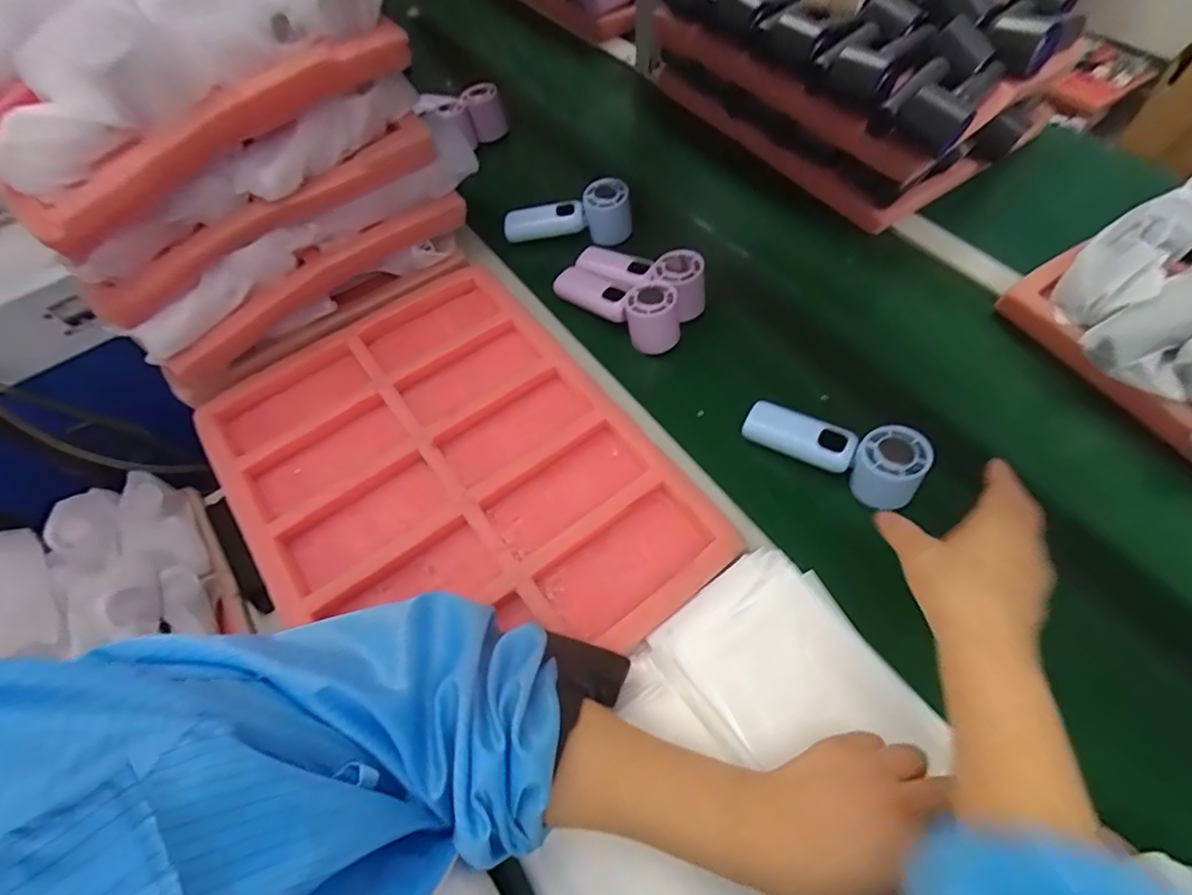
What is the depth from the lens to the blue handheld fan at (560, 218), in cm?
66.5
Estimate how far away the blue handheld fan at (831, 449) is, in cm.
49.5
